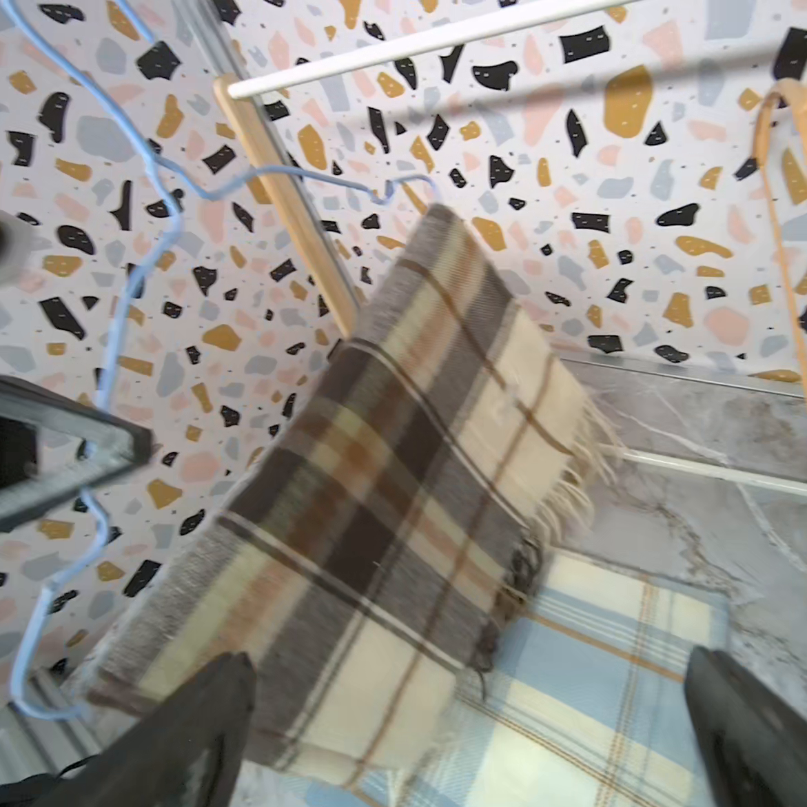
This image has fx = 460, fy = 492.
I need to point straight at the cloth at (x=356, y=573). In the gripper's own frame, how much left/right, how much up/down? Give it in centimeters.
Left 7.9 cm and down 13.9 cm.

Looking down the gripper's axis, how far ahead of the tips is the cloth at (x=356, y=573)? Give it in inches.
6.6 in.

